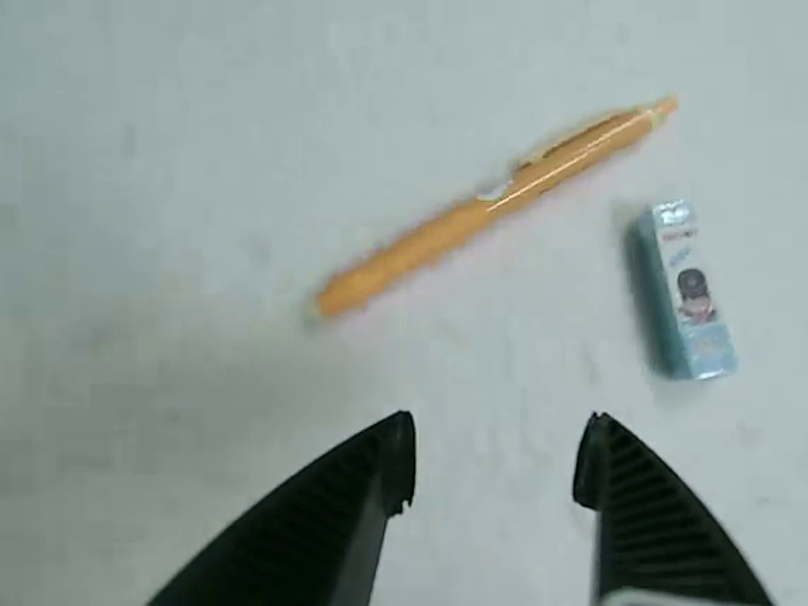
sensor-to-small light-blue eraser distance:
21.5 centimetres
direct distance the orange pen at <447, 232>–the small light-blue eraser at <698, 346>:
9.4 centimetres
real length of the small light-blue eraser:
6.1 centimetres
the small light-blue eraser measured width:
1.9 centimetres
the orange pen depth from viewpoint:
22.4 centimetres
